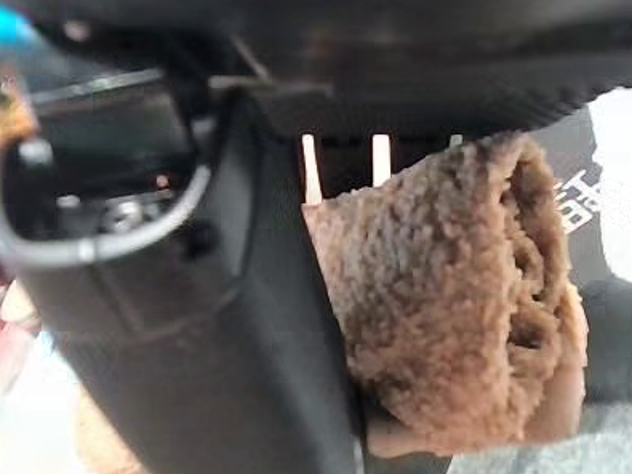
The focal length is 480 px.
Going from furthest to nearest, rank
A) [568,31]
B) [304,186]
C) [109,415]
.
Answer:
[304,186]
[109,415]
[568,31]

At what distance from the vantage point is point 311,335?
2.74 inches

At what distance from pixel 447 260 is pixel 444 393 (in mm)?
24

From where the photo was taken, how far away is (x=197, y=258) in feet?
0.173

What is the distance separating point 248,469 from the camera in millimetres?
75

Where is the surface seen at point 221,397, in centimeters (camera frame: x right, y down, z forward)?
(-1.2, 2.1, 6.5)

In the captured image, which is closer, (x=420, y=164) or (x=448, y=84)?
(x=448, y=84)

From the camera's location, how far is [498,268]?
74 millimetres

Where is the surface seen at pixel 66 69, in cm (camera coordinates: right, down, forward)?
(-2.5, -1.7, 5.3)

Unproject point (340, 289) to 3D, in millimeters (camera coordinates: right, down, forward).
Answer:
(5, 10, 91)

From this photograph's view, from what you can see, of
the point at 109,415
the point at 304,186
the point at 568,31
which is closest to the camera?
the point at 568,31

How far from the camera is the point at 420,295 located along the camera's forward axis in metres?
0.080

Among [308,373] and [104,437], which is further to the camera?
[104,437]

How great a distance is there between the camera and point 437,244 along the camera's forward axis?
0.256 ft

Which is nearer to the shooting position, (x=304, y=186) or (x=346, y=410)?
(x=346, y=410)

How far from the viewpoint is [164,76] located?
0.172 feet

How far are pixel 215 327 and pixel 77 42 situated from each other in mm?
32

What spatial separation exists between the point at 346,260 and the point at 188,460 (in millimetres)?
42

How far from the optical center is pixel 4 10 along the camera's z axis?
0.168 feet

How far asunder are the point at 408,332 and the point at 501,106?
0.040 metres

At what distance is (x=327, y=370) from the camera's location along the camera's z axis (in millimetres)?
74

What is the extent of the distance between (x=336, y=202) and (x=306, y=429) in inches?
1.78

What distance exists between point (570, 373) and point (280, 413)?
0.052 meters
